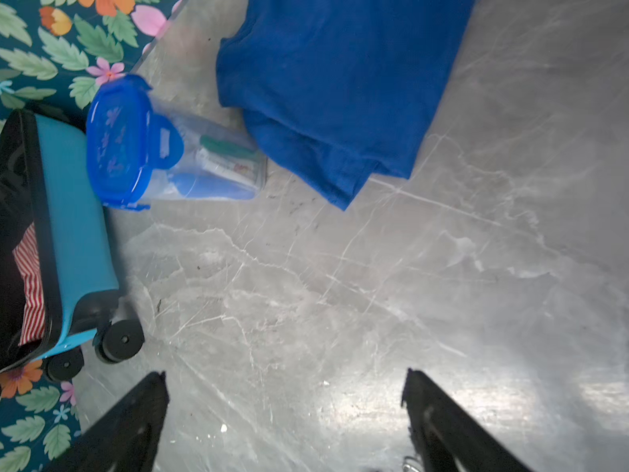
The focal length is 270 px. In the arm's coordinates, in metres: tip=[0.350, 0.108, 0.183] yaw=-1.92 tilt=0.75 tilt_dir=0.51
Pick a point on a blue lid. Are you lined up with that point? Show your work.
Blue lid: at (123, 122)
Spot straight below the gripper: (393, 291)
Gap right in the image ≈ -0.139 m
Gap up in the image ≈ 0.120 m
Image right, in the arm's axes = (cos(yaw), sin(yaw)) = (cos(-1.92), sin(-1.92)) = (-0.342, -0.940)
Image up, in the arm's axes = (-sin(yaw), cos(yaw)) = (0.940, -0.342)
Move = gap right · image right + gap up · image up = -0.139 · (-0.342, -0.940) + 0.120 · (0.940, -0.342) = (0.160, 0.090) m
Goal = tip + move = (0.350, 0.108) + (0.160, 0.090) = (0.510, 0.198) m
Length of the move = √(0.160² + 0.090²) = 0.184 m
Lined up (within 0.02 m)? 0.184 ≥ 0.02, so no
